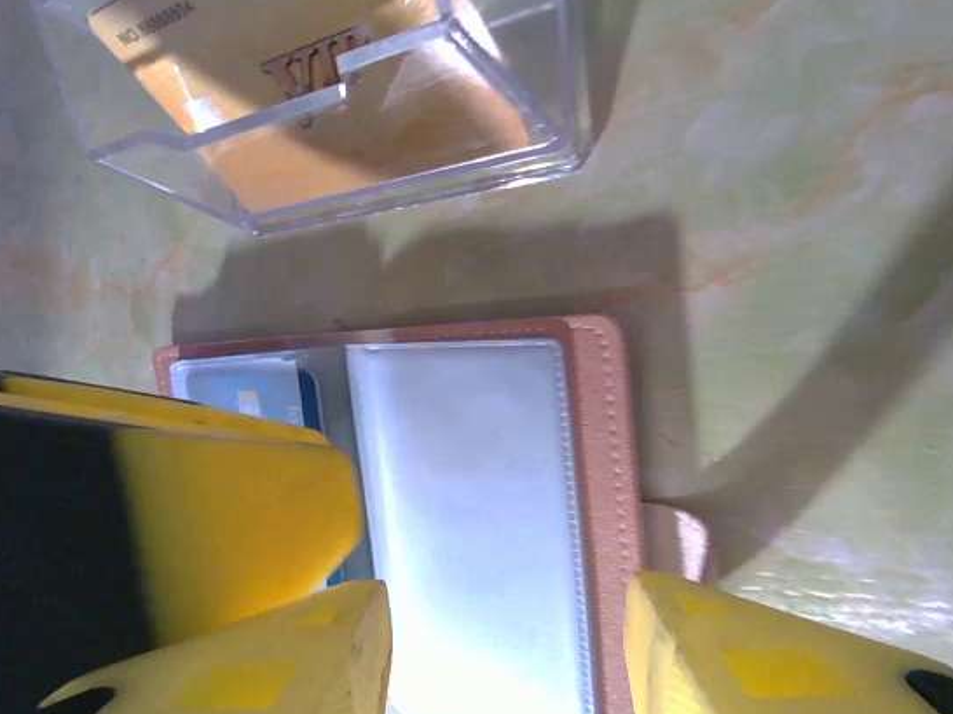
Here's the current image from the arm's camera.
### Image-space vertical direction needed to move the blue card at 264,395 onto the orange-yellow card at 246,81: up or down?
up

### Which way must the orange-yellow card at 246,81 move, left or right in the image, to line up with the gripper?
right

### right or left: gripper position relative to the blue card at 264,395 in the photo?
right

